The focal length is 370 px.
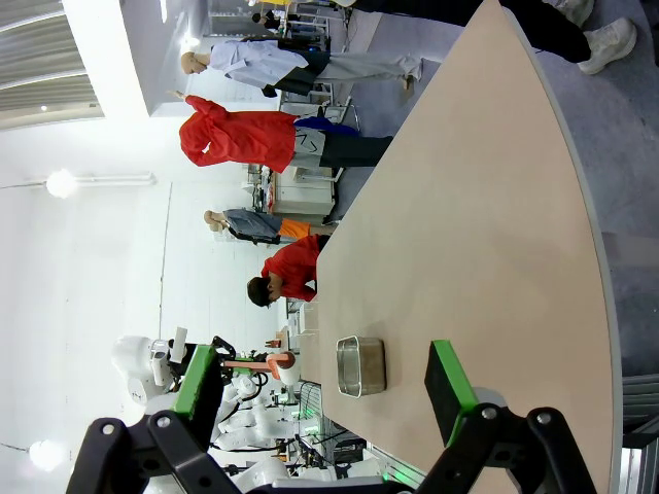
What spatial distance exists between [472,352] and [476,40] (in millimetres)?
405

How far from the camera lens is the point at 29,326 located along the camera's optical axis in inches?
145.57

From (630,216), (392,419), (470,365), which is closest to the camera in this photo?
(470,365)

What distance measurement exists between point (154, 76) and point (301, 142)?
2.560m

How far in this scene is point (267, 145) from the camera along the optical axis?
2.608 meters

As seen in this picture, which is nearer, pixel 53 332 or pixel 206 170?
pixel 53 332

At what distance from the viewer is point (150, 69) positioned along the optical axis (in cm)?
359.0

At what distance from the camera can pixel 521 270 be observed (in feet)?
1.152

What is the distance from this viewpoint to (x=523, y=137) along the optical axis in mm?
344

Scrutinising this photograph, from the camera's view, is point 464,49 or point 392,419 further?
point 392,419

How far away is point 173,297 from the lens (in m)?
4.603

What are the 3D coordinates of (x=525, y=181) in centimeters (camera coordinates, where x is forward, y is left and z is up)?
(34.6, -20.2, 7.6)

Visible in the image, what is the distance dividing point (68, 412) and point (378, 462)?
4.483 meters

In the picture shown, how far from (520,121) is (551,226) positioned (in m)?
0.123

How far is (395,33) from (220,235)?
3.555 metres

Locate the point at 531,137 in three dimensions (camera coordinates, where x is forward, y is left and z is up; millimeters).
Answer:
(332, -207, 121)

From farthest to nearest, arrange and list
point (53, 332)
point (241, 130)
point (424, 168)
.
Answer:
point (53, 332)
point (241, 130)
point (424, 168)

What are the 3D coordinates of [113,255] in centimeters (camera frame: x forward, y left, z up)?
(447.1, 293.2, -1.7)

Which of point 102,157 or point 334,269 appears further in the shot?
point 102,157

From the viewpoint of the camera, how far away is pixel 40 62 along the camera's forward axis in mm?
3123

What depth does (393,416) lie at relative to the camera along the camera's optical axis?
64.0cm

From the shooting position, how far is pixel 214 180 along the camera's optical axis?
210.78 inches

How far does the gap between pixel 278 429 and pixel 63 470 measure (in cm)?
361.7
